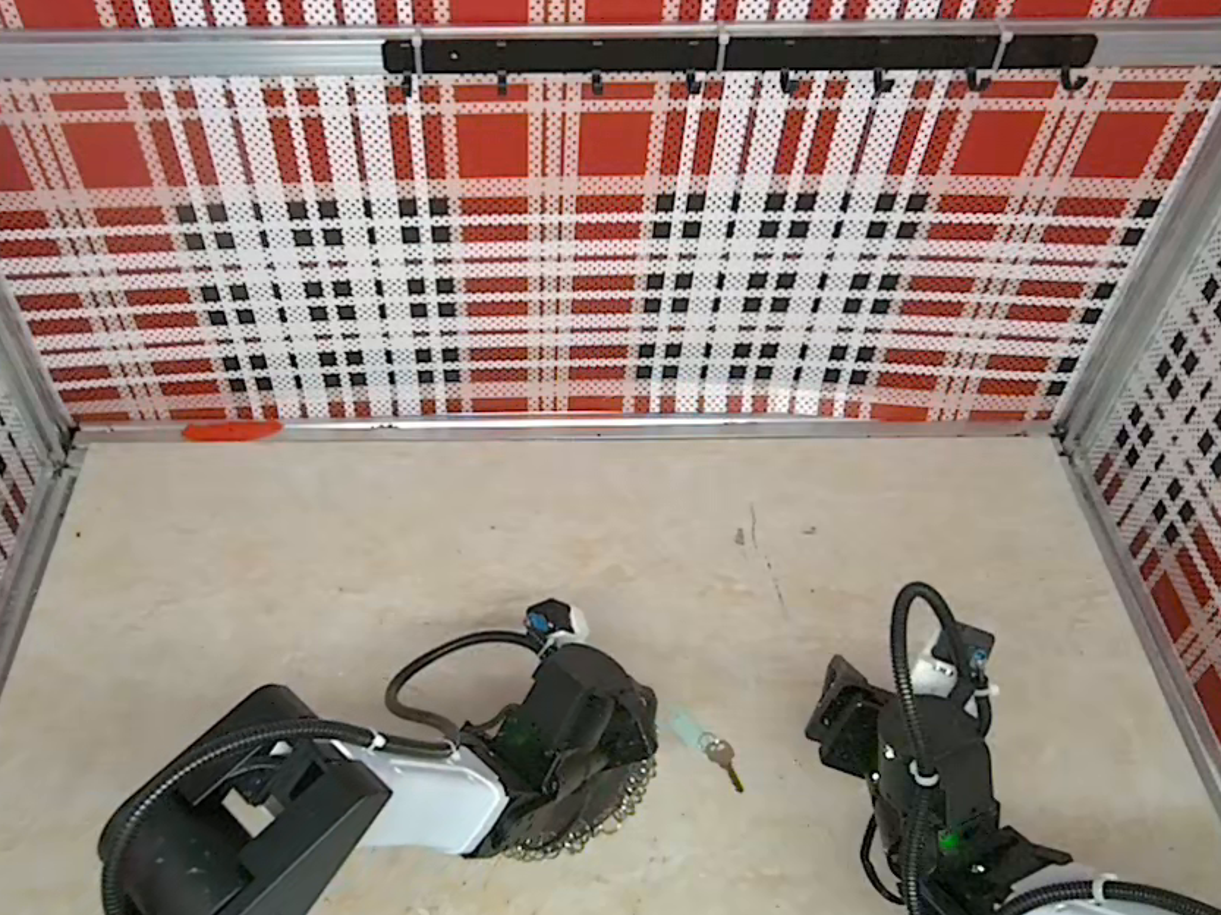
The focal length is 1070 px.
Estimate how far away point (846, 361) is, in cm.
124.5
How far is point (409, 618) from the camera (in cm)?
107.6
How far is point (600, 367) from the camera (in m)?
1.262
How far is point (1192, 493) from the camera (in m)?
1.070
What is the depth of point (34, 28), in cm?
92.4
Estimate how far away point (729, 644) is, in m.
1.061
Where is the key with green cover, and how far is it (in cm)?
(716, 750), 97.9 cm
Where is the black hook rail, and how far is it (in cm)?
(975, 54), 89.8 cm
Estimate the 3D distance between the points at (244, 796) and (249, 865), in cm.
6.7
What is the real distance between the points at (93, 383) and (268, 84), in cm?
44.7
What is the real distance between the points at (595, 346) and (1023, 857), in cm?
74.4
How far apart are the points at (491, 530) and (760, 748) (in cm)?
35.8
